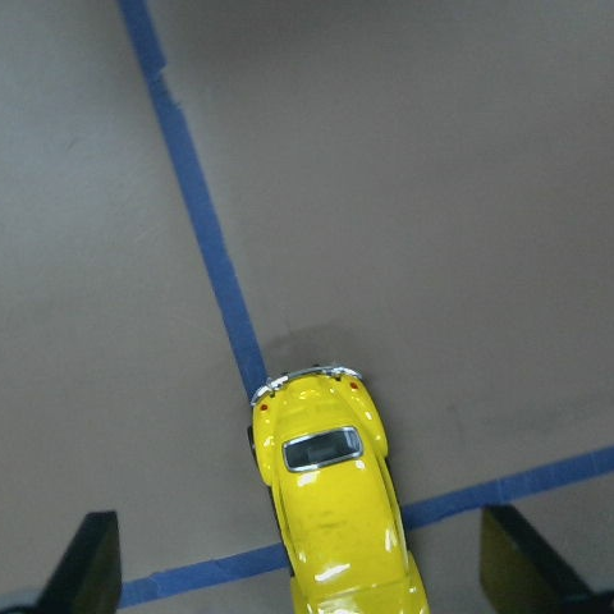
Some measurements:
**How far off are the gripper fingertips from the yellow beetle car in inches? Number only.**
1.7

